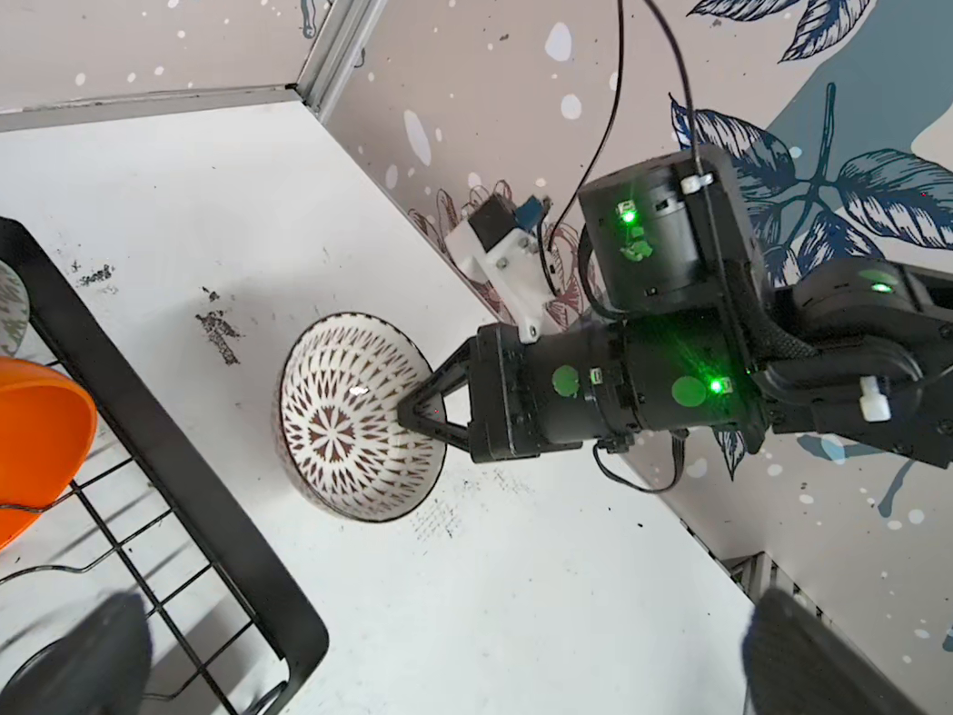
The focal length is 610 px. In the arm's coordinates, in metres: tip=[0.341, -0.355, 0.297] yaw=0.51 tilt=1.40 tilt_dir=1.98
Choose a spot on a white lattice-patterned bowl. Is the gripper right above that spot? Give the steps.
White lattice-patterned bowl: pixel (347, 414)
Going straight down, the gripper lands: below the picture
Offset right in the picture ≈ 0.058 m
Offset up in the picture ≈ 0.210 m
Picture right, in the arm's axes = (cos(yaw), sin(yaw)) = (cos(0.51), sin(0.51)) = (0.873, 0.488)
Picture up, in the arm's axes = (-sin(yaw), cos(yaw)) = (-0.488, 0.873)
Move = offset right × picture right + offset up × picture up = 0.058 × (0.873, 0.488) + 0.210 × (-0.488, 0.873) = (-0.052, 0.212) m
Goal = tip + move = (0.341, -0.355) + (-0.052, 0.212) = (0.289, -0.143) m
Distance to move = √((-0.052)² + 0.212²) = 0.218 m
Lined up (within 0.02 m)? 0.218 ≥ 0.02, so no
